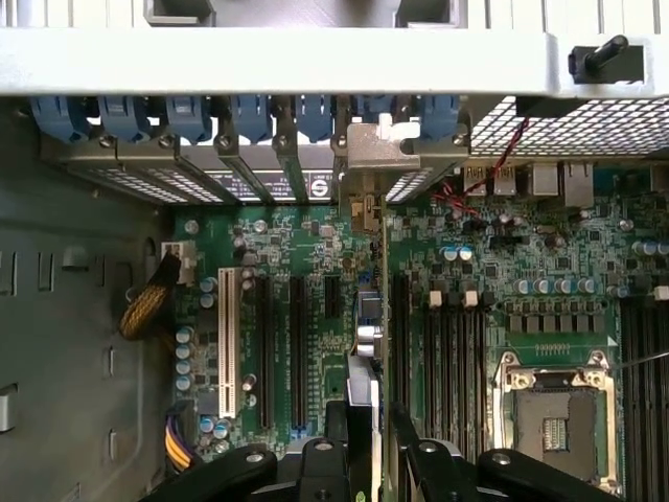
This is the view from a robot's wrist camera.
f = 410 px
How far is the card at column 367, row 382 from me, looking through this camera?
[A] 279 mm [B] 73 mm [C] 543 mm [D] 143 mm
[D] 143 mm
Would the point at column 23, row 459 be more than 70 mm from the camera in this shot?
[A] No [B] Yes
[B] Yes
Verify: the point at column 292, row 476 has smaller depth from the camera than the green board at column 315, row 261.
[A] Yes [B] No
[A] Yes
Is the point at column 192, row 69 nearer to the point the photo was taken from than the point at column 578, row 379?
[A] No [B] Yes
[B] Yes
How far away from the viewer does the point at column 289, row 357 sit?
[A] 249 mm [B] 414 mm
[A] 249 mm
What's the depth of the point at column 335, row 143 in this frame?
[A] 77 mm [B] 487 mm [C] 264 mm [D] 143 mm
[D] 143 mm
